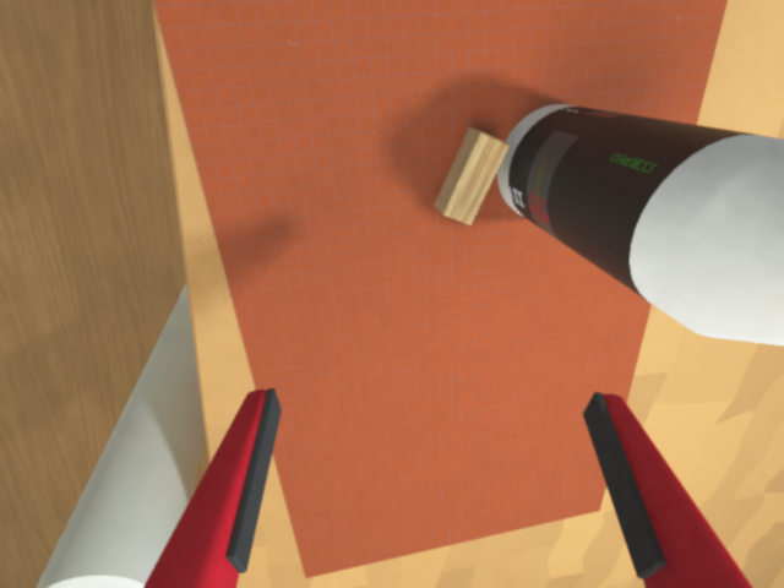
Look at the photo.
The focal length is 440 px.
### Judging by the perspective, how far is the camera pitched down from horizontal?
60 degrees

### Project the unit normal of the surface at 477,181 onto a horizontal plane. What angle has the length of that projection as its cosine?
90 degrees

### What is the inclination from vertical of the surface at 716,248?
26 degrees

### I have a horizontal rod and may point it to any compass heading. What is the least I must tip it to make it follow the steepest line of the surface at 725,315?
64 degrees

